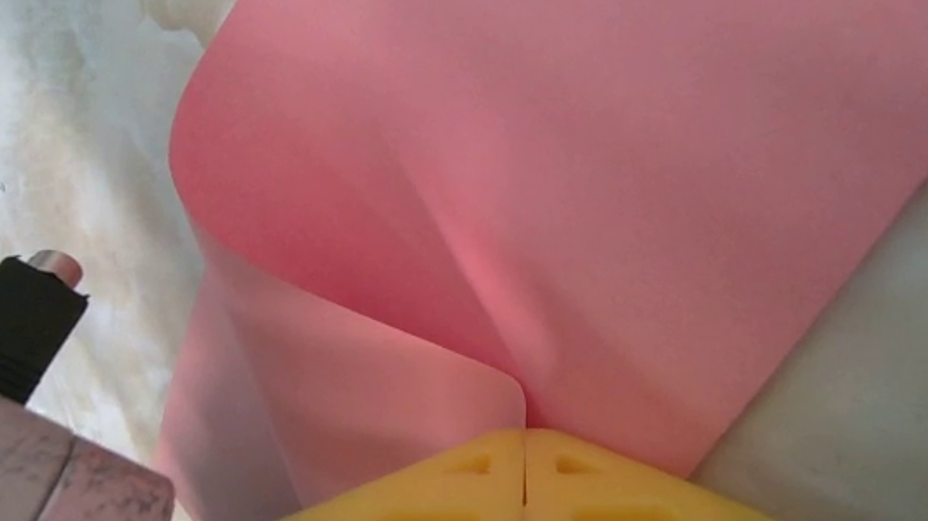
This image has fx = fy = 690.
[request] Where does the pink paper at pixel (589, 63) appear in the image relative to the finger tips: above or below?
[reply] Above.
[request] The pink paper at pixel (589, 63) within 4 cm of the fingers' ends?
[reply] No.
